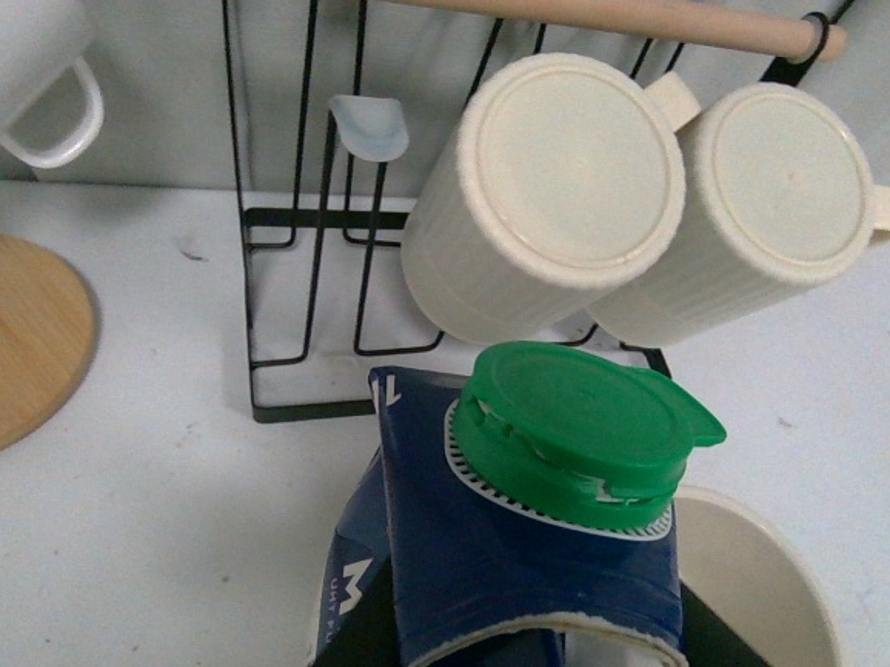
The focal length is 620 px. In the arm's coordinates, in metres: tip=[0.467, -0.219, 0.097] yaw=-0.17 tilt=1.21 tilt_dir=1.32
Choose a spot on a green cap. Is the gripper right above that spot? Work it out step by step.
Green cap: at (581, 424)
Going straight down, the gripper lands at: (503, 508)
Gap right in the image ≈ -0.001 m
Gap up in the image ≈ -0.005 m, after correcting for the viewing angle (in raw pixels, the point is above the landing spot)
Image right, in the arm's axes = (cos(yaw), sin(yaw)) = (cos(-0.17), sin(-0.17)) = (0.986, -0.169)
Image up, in the arm's axes = (-sin(yaw), cos(yaw)) = (0.169, 0.986)
Move = gap right * image right + gap up * image up = -0.001 * (0.986, -0.169) + (-0.005) * (0.169, 0.986) = (-0.002, -0.005) m
New position = tip + move = (0.467, -0.219) + (-0.002, -0.005) = (0.465, -0.224) m
Length of the move = sqrt((-0.002)^2 + (-0.005)^2) = 0.005 m
Lined up (within 0.02 m)? 0.005 < 0.02, so yes
